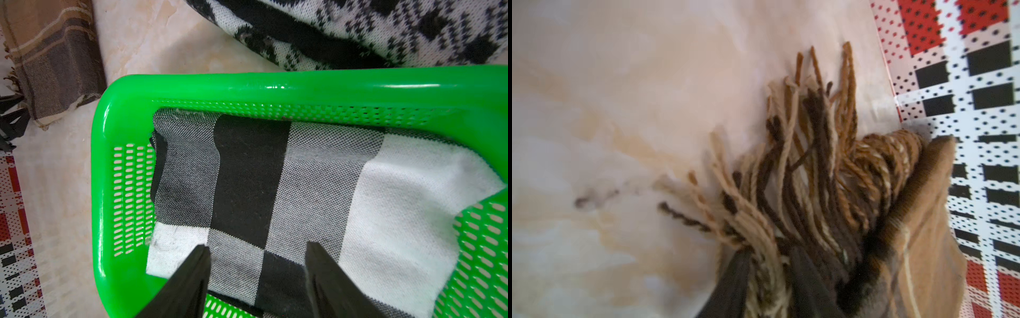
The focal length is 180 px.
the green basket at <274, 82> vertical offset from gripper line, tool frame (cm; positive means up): 8
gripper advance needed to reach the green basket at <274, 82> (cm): 7
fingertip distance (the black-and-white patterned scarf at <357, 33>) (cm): 19
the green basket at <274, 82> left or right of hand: right
